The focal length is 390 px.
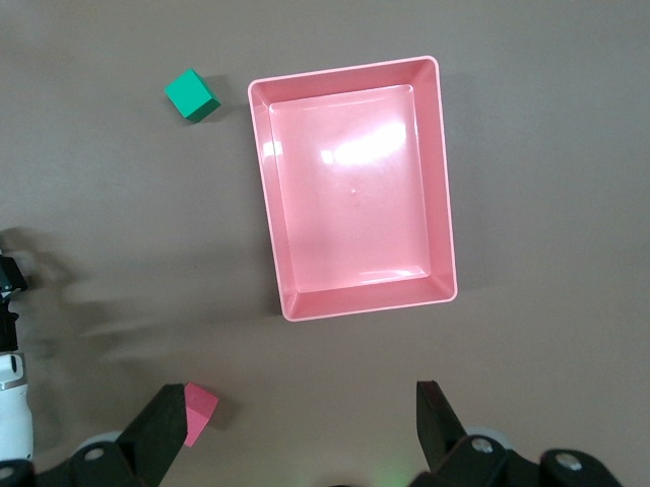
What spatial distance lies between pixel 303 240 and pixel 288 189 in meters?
0.084

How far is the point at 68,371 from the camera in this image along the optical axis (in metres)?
0.664

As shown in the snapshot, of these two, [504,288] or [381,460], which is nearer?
[504,288]

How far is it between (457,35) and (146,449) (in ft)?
2.071

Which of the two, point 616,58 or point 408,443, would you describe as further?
point 408,443

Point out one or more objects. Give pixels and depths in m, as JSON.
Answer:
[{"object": "tray", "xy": [437, 182], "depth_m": 0.533}]

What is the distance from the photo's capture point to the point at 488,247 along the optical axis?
619 millimetres

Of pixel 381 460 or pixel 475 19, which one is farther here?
pixel 381 460

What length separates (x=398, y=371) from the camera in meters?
0.657

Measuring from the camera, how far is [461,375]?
2.154 feet

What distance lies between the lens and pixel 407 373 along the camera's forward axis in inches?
25.87

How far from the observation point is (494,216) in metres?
0.611

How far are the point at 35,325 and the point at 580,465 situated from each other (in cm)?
78.6

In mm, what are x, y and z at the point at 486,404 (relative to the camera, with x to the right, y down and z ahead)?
(272, 272, 665)

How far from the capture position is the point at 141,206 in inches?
24.23

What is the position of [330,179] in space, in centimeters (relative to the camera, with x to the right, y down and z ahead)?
(0.5, -10.1, 60.3)

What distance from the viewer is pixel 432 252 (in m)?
0.604

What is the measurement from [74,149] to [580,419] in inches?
37.04
